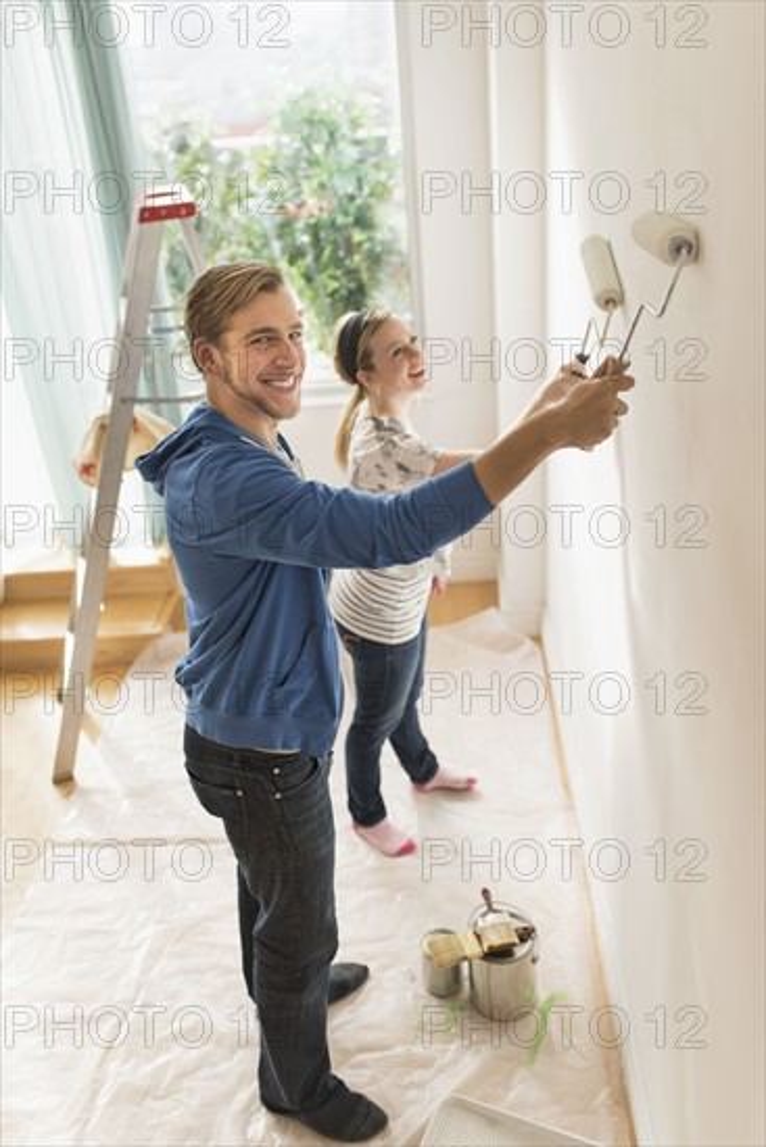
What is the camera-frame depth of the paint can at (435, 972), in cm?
211.9
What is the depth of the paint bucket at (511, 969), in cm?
205.1
